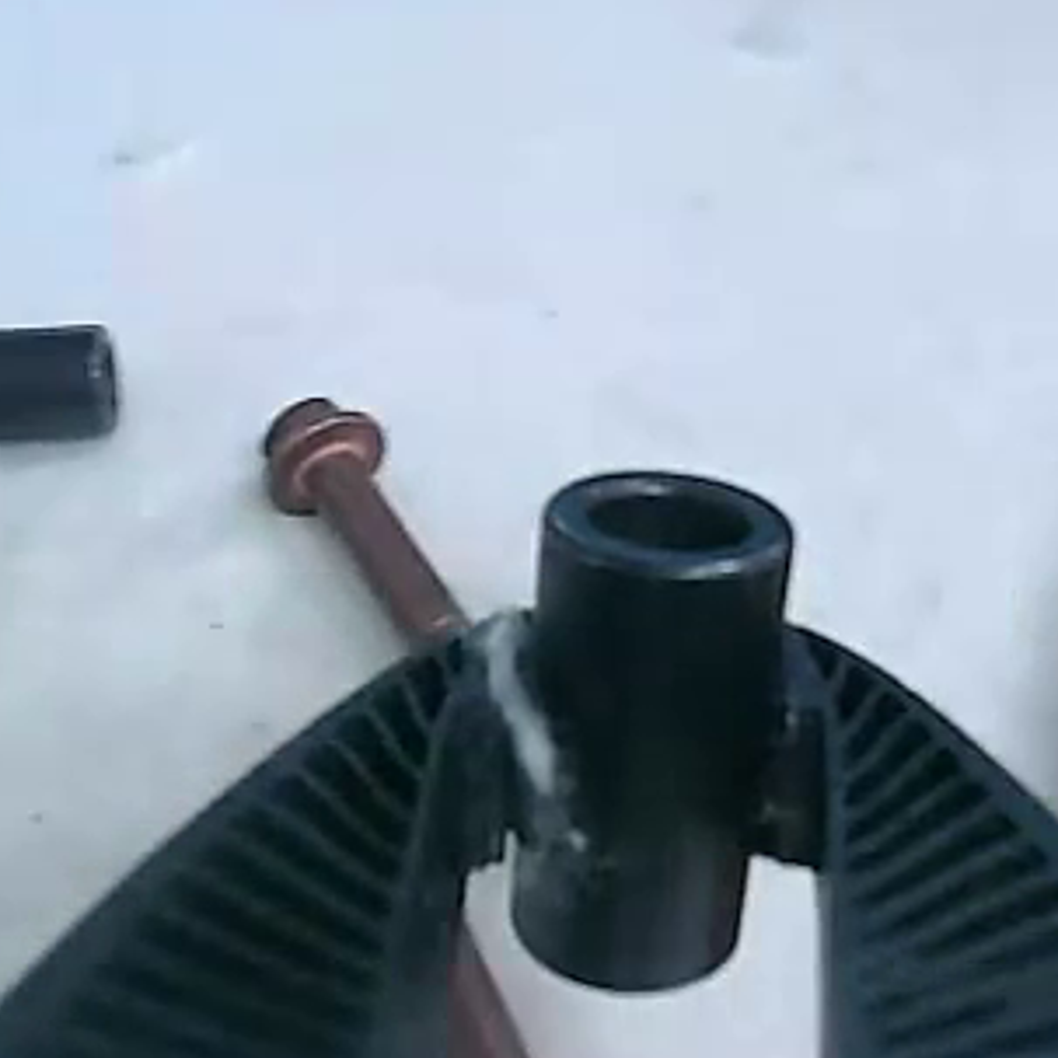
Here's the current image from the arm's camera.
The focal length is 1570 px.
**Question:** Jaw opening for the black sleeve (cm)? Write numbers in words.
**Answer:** Two centimetres.

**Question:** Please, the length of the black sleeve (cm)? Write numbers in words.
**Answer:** Four centimetres.

